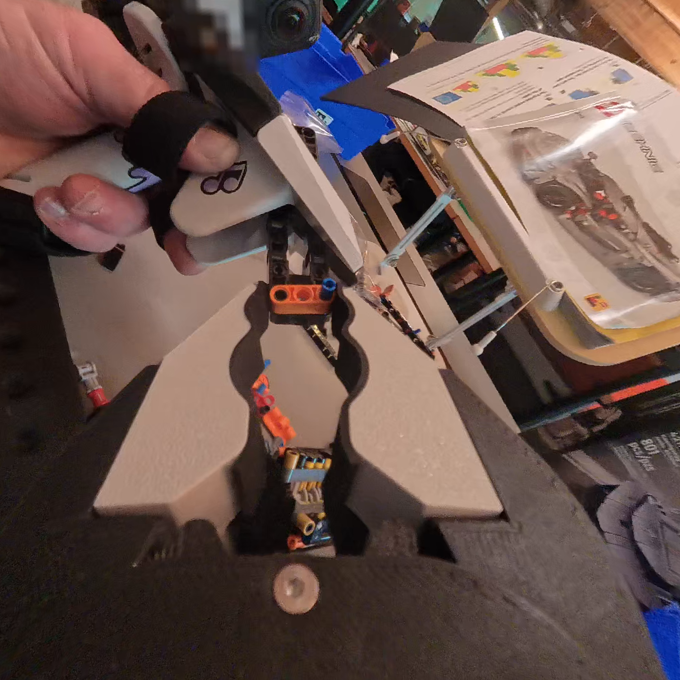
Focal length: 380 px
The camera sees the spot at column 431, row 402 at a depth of 9 cm.
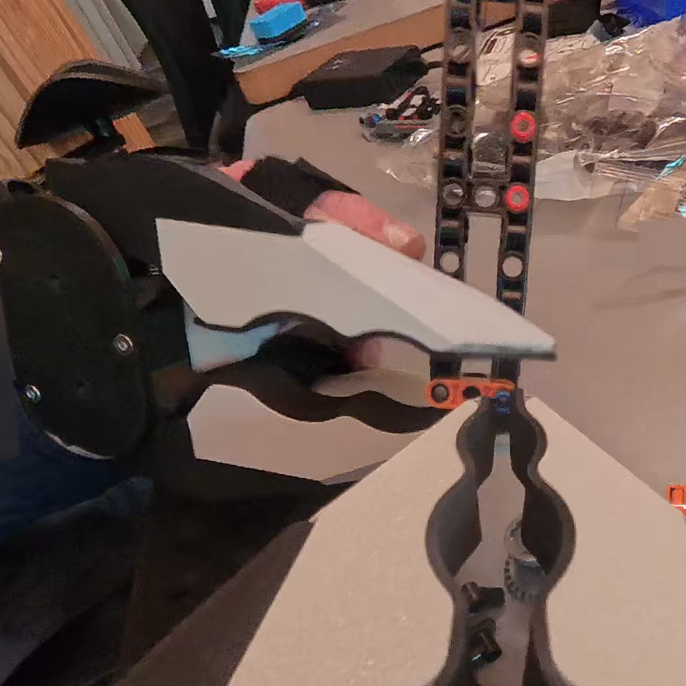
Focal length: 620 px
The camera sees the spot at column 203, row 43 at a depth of 155 cm.
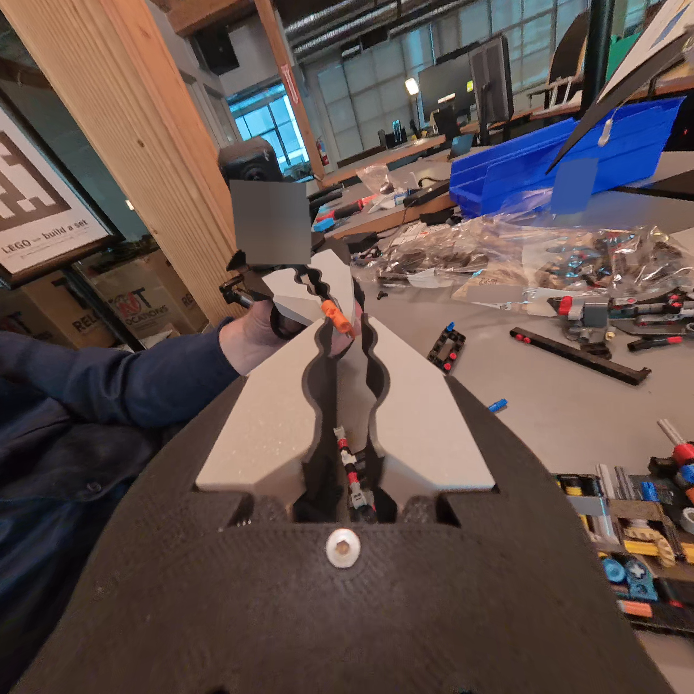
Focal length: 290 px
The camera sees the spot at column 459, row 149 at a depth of 134 cm.
